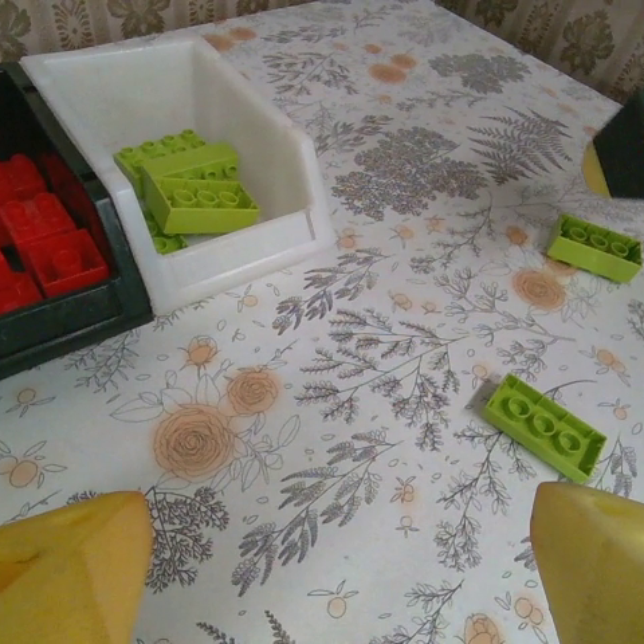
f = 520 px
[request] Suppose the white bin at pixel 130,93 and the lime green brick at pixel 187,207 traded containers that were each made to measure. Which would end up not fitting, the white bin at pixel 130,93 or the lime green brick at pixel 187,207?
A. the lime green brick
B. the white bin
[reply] B
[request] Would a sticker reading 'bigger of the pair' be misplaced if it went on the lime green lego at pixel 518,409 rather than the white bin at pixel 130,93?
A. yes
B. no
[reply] A
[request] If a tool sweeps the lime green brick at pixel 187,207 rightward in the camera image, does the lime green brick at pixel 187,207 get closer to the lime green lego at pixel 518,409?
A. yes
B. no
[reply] A
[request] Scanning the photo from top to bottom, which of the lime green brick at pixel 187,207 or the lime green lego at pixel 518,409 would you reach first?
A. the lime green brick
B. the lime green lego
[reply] A
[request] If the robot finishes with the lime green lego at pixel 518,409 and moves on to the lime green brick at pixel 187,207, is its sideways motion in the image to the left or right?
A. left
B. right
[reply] A
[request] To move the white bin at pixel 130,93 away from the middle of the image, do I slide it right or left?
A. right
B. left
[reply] B
